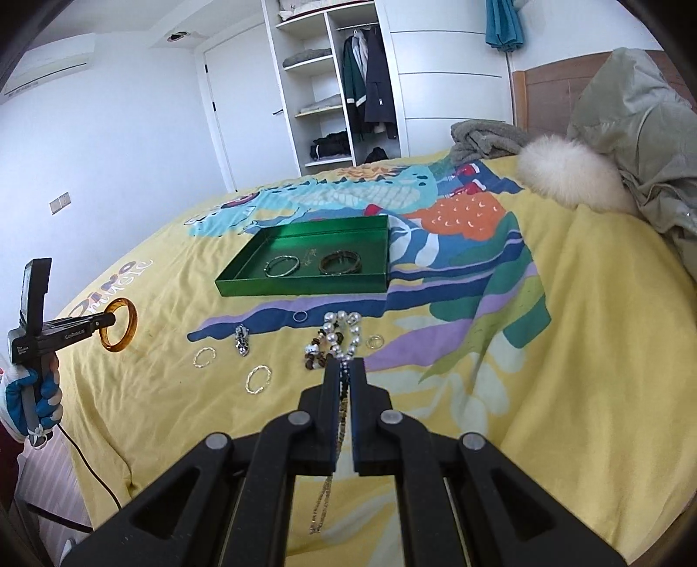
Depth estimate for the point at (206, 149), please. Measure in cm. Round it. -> 216 cm.
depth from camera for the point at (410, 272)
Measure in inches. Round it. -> 16 in.
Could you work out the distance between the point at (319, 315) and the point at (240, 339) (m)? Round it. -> 0.12 m.
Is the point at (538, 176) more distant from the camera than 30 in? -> No.
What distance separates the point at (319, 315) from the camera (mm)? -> 377 mm.
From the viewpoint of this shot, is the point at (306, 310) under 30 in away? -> Yes.
